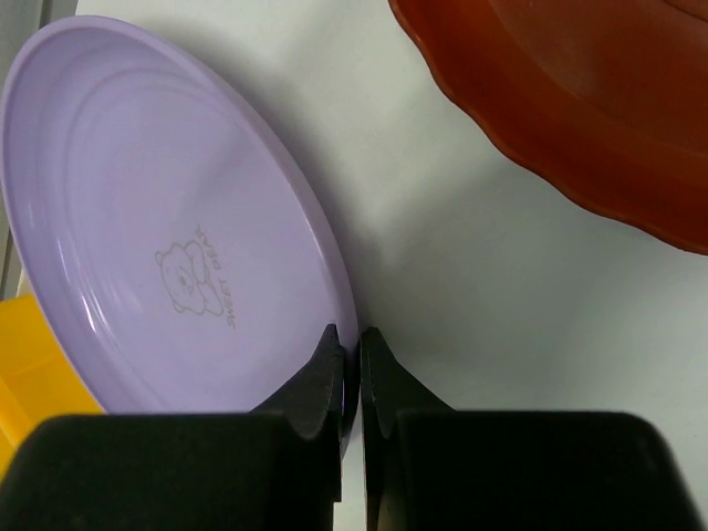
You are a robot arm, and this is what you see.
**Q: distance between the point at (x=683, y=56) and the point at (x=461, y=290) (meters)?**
0.069 meters

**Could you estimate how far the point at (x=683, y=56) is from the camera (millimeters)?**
80 millimeters

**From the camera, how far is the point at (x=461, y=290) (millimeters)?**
122 millimeters

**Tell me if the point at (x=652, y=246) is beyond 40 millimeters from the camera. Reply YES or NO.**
YES

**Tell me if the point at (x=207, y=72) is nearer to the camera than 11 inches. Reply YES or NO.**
YES

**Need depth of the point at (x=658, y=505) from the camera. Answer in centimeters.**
3.0 centimeters

